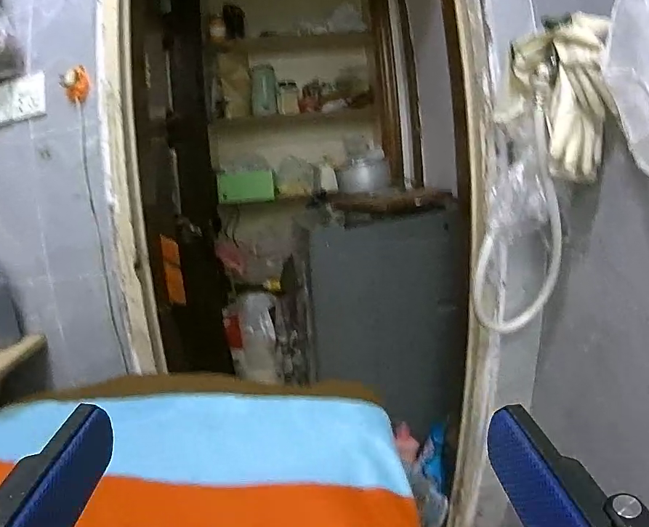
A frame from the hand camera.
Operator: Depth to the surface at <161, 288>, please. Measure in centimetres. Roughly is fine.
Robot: 94
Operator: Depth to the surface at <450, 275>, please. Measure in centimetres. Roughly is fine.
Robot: 126
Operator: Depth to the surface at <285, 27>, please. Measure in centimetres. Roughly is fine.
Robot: 197
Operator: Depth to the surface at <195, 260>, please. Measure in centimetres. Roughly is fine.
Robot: 161
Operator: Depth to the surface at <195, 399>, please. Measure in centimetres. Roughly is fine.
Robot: 53
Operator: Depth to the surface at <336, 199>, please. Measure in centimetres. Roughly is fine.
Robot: 153
